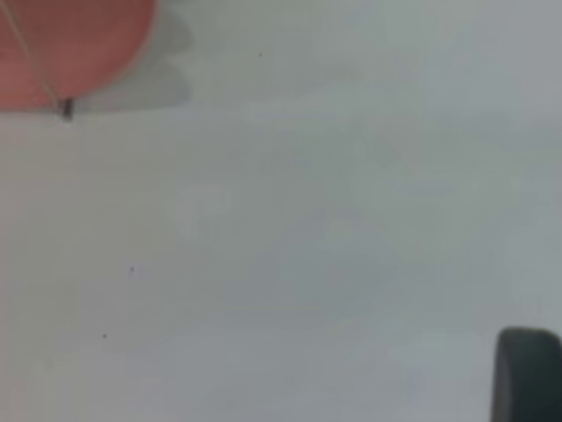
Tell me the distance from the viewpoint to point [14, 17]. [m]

0.473 meters

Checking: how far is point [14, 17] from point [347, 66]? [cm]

18.0 centimeters

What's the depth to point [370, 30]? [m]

0.540 meters

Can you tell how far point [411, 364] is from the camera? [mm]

443 millimeters

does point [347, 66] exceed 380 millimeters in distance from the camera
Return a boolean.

True

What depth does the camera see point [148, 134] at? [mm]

503 millimeters

